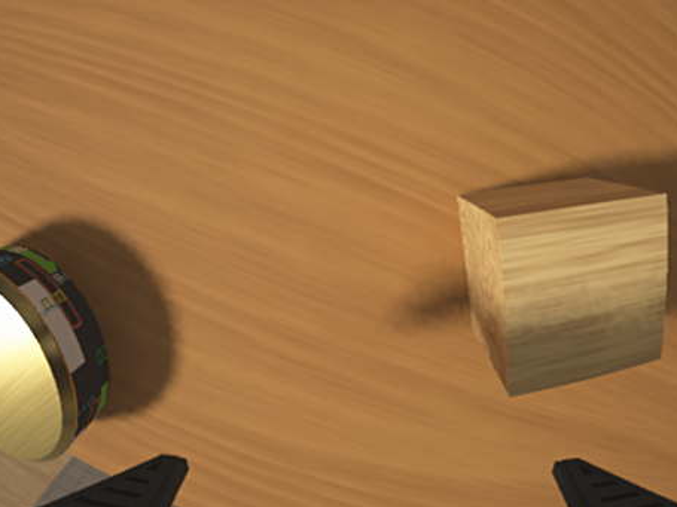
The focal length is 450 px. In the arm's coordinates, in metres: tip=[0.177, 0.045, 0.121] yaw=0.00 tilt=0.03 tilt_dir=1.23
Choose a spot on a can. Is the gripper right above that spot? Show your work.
Can: pixel (18, 351)
Going straight down, the gripper lands at: (369, 363)
Error right in the picture ≈ -0.120 m
Error up in the picture ≈ 0.015 m
Picture right, in the arm's axes = (cos(yaw), sin(yaw)) = (cos(0.00), sin(0.00)) = (1.000, 0.000)
Picture up, in the arm's axes = (-sin(yaw), cos(yaw)) = (0.000, 1.000)
Move = error right × picture right + error up × picture up = -0.120 × (1.000, 0.000) + 0.015 × (0.000, 1.000) = (-0.120, 0.015) m
New position = tip + move = (0.177, 0.045) + (-0.120, 0.015) = (0.057, 0.060) m
Distance to move = √((-0.120)² + 0.015²) = 0.121 m
Lined up (within 0.02 m)? 0.121 ≥ 0.02, so no
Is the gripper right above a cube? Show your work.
Cube: pixel (566, 280)
Going straight down, the gripper lands at: (369, 363)
Error right in the picture ≈ 0.047 m
Error up in the picture ≈ 0.046 m
Picture right, in the arm's axes = (cos(yaw), sin(yaw)) = (cos(0.00), sin(0.00)) = (1.000, 0.000)
Picture up, in the arm's axes = (-sin(yaw), cos(yaw)) = (0.000, 1.000)
Move = error right × picture right + error up × picture up = 0.047 × (1.000, 0.000) + 0.046 × (0.000, 1.000) = (0.047, 0.046) m
New position = tip + move = (0.177, 0.045) + (0.047, 0.046) = (0.224, 0.091) m
Distance to move = √(0.047² + 0.046²) = 0.066 m
Lined up (within 0.02 m)? 0.066 ≥ 0.02, so no
